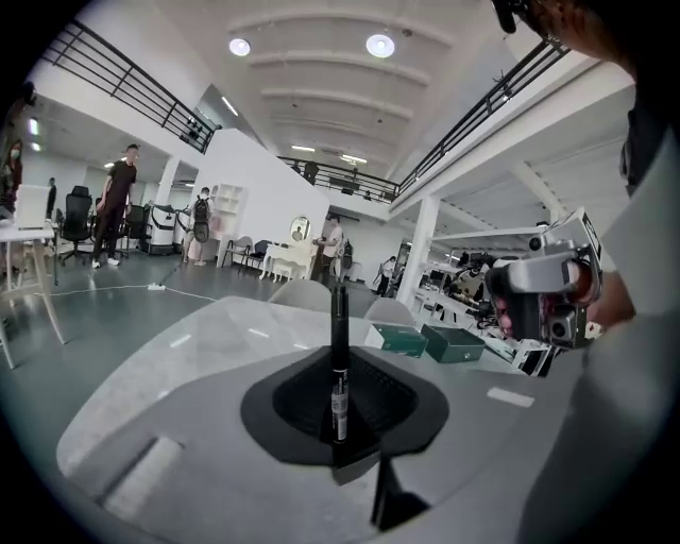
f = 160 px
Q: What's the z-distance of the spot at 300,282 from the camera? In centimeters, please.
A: 84.4
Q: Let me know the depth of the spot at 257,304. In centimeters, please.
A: 55.3
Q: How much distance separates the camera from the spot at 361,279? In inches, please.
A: 245.8
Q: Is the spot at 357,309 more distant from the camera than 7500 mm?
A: No.
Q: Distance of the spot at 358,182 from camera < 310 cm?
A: No.
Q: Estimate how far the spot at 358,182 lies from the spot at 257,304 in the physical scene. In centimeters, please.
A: 590.7
